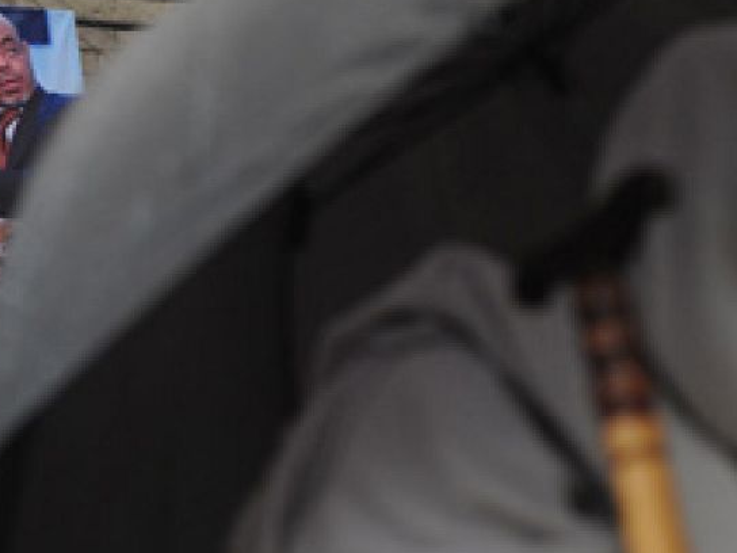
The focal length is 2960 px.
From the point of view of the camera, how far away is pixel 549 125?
317 cm

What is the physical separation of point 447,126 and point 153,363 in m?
0.46

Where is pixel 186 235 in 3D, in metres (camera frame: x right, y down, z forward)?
(-0.15, -0.03, 2.43)

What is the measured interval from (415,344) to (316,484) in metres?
0.15

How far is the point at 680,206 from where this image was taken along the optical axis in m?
2.40

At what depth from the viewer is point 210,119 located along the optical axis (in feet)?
8.08

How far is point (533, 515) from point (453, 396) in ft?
0.41

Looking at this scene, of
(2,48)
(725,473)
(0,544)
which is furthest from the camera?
(2,48)

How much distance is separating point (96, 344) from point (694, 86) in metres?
0.54

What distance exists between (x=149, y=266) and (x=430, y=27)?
308mm

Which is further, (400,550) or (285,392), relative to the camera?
(285,392)

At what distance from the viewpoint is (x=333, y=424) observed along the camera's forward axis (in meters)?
2.53

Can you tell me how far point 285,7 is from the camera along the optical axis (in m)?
2.46

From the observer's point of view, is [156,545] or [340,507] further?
[156,545]

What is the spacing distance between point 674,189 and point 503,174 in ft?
2.56

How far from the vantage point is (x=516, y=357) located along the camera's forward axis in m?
2.42

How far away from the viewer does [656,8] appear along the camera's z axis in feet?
10.5

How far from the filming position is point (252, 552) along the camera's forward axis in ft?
8.45

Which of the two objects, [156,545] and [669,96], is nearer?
[669,96]

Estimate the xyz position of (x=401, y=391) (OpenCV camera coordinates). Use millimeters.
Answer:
(27, 95, 2459)

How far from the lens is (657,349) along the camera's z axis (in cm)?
234

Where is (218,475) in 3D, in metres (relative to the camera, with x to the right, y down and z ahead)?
(-0.16, 0.21, 3.09)

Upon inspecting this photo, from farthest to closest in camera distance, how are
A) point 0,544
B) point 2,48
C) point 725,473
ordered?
1. point 2,48
2. point 0,544
3. point 725,473
